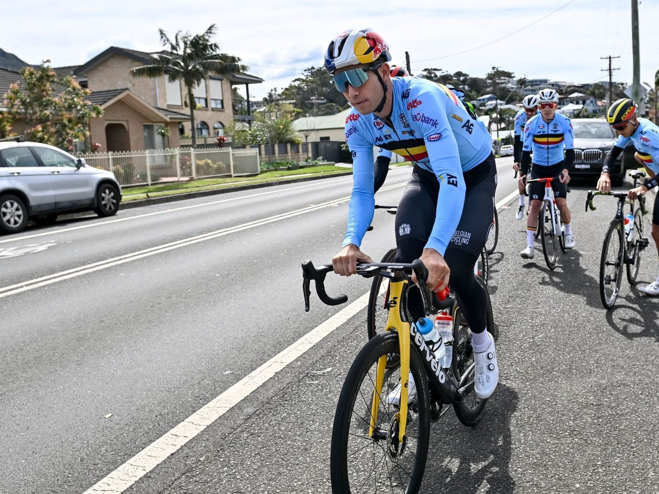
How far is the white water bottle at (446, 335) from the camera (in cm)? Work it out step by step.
Edges: (443, 310), (443, 367)
True span ≈ 29.6 cm
Span in the image = 367 - 310 = 57 px
Focal length ≈ 750 px
Depth = focal length × true span / span in the image = 750 × 29.6 / 57 = 389.5 cm
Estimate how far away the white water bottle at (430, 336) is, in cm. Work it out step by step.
Edges: (419, 318), (444, 355)
True span ≈ 21.0 cm
Span in the image = √((444 - 419)² + (355 - 318)²) = 45 px
Depth = focal length × true span / span in the image = 750 × 21.0 / 45 = 350.0 cm
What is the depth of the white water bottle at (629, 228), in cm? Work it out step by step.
Edges: (629, 213), (629, 240)
True span ≈ 26.5 cm
Span in the image = 240 - 213 = 27 px
Depth = focal length × true span / span in the image = 750 × 26.5 / 27 = 736.1 cm
